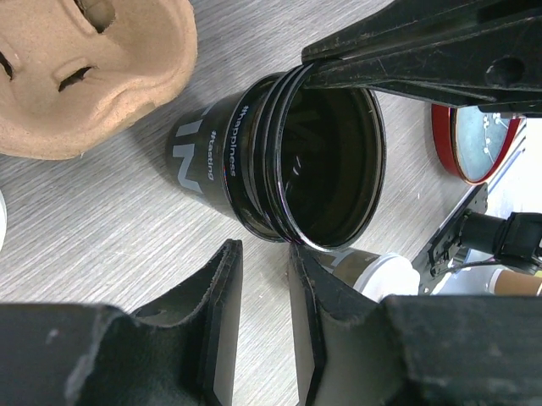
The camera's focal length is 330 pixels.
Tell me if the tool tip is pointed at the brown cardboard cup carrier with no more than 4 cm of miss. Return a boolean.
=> False
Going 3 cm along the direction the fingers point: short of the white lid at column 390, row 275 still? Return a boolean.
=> True
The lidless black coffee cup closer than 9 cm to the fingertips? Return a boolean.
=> True
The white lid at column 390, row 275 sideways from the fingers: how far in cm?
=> Right 9.9 cm
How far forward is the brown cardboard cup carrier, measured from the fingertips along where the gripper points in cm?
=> 7.6 cm
